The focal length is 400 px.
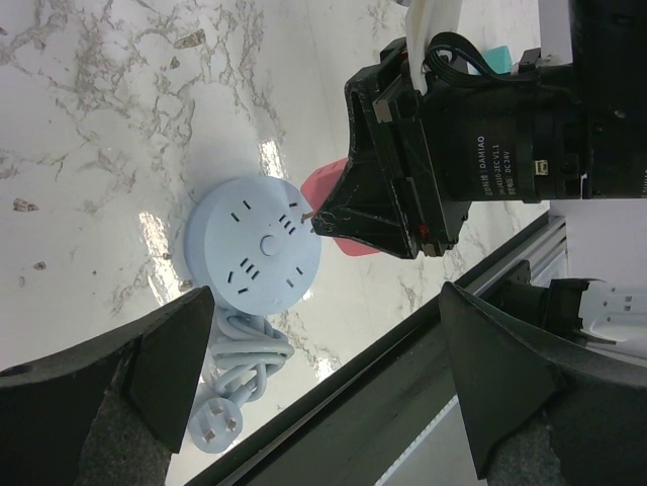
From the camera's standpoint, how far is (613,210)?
0.73 meters

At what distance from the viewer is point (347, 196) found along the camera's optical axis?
23.4cm

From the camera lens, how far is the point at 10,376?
69 mm

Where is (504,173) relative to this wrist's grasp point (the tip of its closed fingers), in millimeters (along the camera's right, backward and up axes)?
(76, -17, 48)

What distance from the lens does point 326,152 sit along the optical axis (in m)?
0.36

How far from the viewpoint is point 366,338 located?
0.41 m

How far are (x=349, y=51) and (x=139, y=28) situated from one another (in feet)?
0.62

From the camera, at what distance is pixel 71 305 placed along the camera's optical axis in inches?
9.10

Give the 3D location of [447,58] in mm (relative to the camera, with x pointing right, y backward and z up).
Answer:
(52, -174, 82)

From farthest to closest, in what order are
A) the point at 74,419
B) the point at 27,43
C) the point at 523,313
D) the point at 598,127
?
the point at 523,313 → the point at 27,43 → the point at 598,127 → the point at 74,419

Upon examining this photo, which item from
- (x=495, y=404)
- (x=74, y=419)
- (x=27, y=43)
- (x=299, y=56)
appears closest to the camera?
(x=74, y=419)

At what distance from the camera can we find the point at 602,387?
2.39 inches

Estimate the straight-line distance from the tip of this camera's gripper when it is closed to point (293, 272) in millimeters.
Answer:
153

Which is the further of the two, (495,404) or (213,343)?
(213,343)

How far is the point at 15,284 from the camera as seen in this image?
0.21 m

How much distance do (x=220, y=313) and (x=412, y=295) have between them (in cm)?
25.5

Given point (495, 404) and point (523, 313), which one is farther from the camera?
point (523, 313)

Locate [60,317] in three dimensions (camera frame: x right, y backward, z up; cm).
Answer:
(-15.6, -22.8, -4.2)

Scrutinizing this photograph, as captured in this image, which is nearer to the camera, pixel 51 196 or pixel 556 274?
pixel 51 196

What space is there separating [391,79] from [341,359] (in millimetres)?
285

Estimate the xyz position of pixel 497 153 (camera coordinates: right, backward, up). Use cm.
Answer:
(7.0, -16.3, 3.8)

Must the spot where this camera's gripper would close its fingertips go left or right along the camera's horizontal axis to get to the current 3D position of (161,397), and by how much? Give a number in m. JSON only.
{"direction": "left", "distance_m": 0.042}

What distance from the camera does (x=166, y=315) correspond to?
0.359ft

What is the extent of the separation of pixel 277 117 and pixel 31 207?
0.18 m

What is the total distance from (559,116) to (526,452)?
122mm

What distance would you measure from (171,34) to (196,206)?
113 mm

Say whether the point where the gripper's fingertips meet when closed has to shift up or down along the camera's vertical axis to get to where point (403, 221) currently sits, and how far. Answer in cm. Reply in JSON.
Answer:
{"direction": "up", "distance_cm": 3.0}
